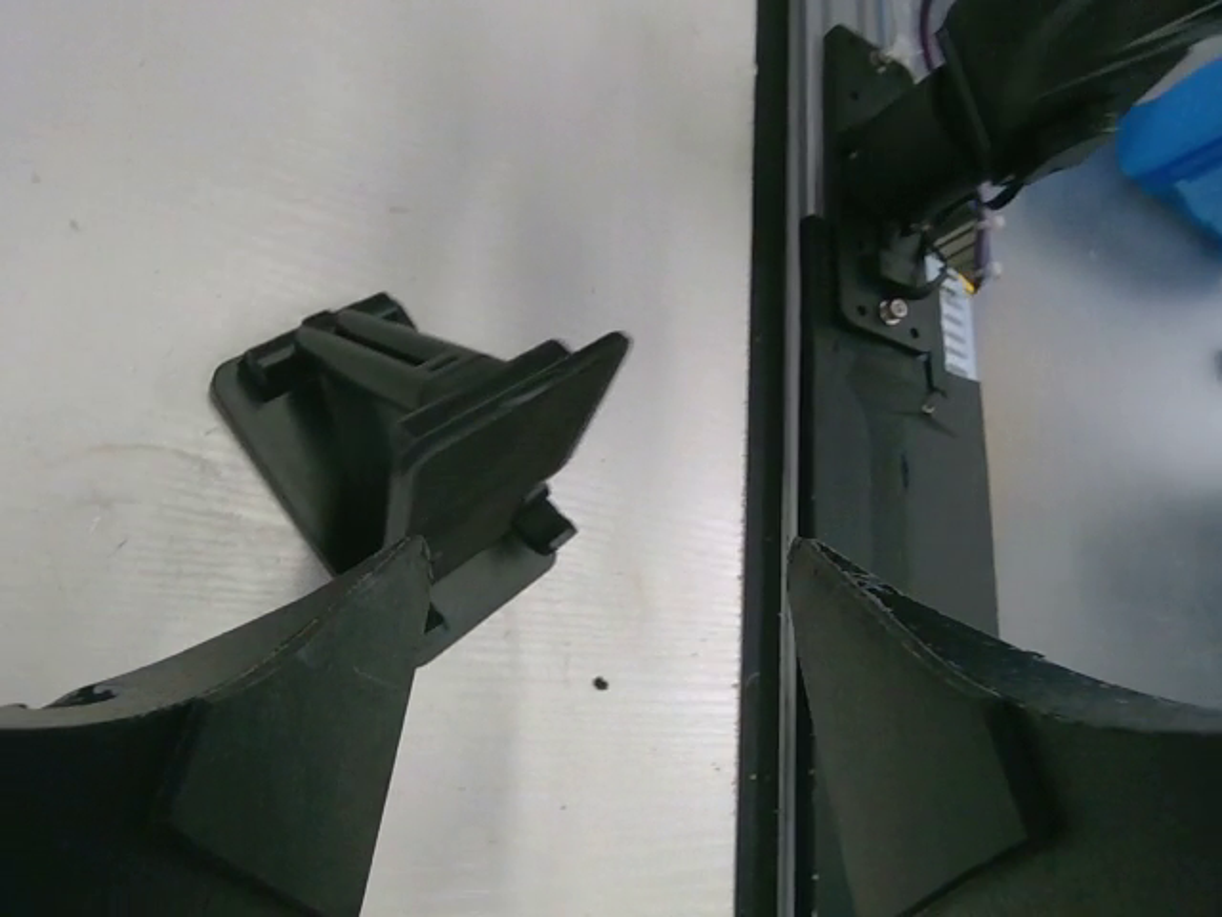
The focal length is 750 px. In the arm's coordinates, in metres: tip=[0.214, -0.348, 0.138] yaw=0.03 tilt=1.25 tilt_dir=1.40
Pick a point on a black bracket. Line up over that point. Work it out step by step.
Black bracket: pixel (367, 472)
Where the gripper would land: (420, 619)
Error right in the picture ~ -0.025 m
Error up in the picture ~ 0.045 m
Picture right, in the arm's axes = (cos(yaw), sin(yaw)) = (cos(0.03), sin(0.03)) = (1.000, 0.030)
Picture up, in the arm's axes = (-sin(yaw), cos(yaw)) = (-0.030, 1.000)
Move = error right * picture right + error up * picture up = -0.025 * (1.000, 0.030) + 0.045 * (-0.030, 1.000) = (-0.026, 0.044) m
Target = tip + move = (0.214, -0.348) + (-0.026, 0.044) = (0.188, -0.304) m
Distance to move = sqrt((-0.026)**2 + 0.044**2) = 0.051 m
Already lined up (within 0.02 m)? 0.051 >= 0.02, so no
